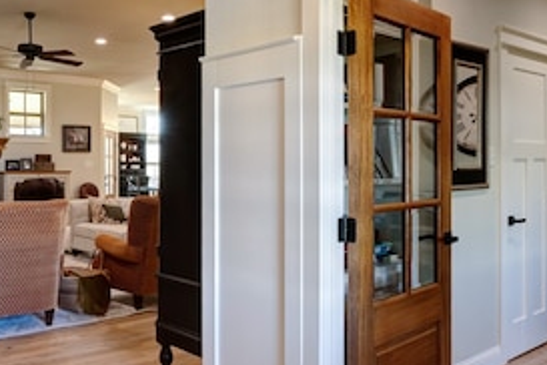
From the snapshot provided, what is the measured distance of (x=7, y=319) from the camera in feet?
14.2

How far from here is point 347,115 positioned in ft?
7.53

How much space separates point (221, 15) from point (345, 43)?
0.63 metres

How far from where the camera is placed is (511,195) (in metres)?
3.96

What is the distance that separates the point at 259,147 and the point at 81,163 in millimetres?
8064

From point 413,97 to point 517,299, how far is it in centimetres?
197

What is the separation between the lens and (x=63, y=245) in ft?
13.9

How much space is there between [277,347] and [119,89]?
380 inches

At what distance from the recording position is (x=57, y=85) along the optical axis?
9.42 m

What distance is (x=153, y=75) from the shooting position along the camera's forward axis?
9.77 metres

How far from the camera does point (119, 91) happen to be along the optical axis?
449 inches

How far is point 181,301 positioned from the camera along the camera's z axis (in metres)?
2.99

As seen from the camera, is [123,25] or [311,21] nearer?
[311,21]

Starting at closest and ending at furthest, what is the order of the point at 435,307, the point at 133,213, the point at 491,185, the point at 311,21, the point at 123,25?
1. the point at 311,21
2. the point at 435,307
3. the point at 491,185
4. the point at 133,213
5. the point at 123,25

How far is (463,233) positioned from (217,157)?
162 cm

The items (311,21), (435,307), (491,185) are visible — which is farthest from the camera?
(491,185)

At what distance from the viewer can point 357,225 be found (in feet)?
7.51

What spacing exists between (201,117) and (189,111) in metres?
0.21

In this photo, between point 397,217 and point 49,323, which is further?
point 49,323

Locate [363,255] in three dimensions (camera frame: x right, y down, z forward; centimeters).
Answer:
(33, 28, 232)

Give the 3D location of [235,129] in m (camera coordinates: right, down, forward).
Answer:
(-0.18, -0.23, 2.53)

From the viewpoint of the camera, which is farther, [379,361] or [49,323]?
[49,323]

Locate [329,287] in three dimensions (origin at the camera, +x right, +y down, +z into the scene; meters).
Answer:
(0.19, 0.40, 2.24)
